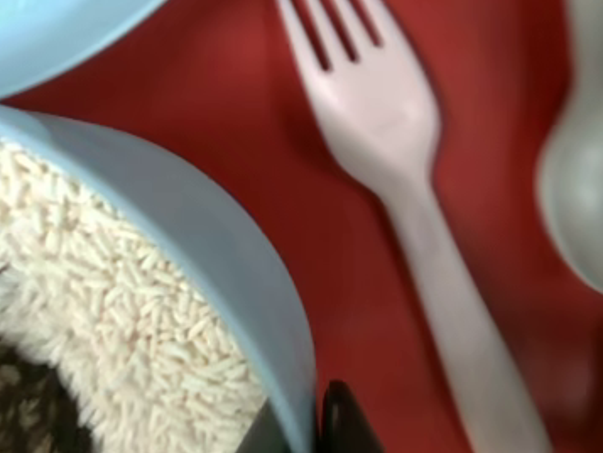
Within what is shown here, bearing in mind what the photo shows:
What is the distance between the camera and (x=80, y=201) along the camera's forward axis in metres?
0.118

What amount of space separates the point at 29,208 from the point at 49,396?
4.3 cm

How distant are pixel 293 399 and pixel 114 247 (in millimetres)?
56

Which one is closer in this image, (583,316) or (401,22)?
(401,22)

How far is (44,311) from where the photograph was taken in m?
0.122

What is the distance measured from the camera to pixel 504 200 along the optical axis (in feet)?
0.440

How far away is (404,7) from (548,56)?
35mm

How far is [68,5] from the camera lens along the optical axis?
10.7cm

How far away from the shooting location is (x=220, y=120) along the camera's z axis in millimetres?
124

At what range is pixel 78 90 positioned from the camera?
4.60 inches

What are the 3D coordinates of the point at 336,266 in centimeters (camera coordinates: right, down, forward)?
(0.9, 1.0, 13.7)

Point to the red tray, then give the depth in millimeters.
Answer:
(485, 10), 119 millimeters

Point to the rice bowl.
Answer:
(114, 178)

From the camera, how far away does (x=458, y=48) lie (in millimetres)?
122

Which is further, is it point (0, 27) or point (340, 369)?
point (340, 369)

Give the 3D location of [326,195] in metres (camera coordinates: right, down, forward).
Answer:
(0.006, -0.007, 0.130)

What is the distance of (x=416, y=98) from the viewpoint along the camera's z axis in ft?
0.385
